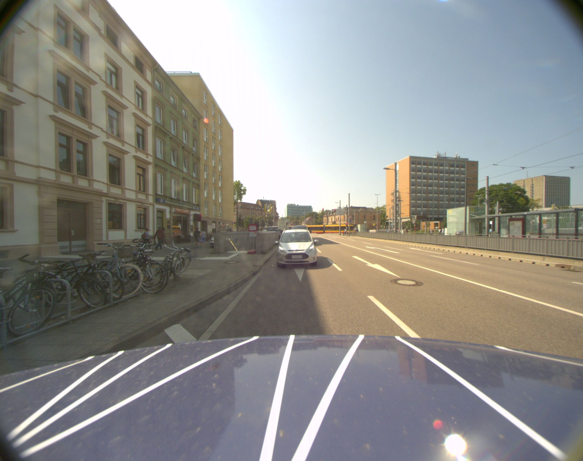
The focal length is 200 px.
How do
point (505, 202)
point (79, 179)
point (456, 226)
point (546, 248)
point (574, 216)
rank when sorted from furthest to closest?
point (505, 202)
point (456, 226)
point (574, 216)
point (79, 179)
point (546, 248)

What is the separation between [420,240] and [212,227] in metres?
28.0

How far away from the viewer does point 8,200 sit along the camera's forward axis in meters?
9.42

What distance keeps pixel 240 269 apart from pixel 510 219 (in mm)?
27319

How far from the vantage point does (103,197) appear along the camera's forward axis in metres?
13.9

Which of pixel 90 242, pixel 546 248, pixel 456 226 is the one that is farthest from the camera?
pixel 456 226

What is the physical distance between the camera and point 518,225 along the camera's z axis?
20.0 metres

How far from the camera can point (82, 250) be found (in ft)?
42.3

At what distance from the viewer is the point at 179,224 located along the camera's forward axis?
2800 cm

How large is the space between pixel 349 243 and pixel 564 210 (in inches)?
628

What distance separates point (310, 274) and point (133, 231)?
645 inches

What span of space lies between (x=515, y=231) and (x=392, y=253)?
1745cm

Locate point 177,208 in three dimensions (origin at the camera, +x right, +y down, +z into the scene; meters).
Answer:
(-12.78, -2.69, 22.70)

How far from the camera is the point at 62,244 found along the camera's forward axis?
38.6 feet

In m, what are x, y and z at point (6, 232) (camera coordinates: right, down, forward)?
(-13.10, -0.01, 9.37)

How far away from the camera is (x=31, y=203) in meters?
10.2

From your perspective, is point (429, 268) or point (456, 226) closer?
point (429, 268)

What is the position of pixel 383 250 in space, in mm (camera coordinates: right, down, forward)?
(6522, 1285, 14755)

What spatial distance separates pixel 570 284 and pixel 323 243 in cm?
1725

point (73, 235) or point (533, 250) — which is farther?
point (73, 235)

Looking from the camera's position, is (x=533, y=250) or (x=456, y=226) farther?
(x=456, y=226)

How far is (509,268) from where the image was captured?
336 inches

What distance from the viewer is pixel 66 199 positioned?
458 inches
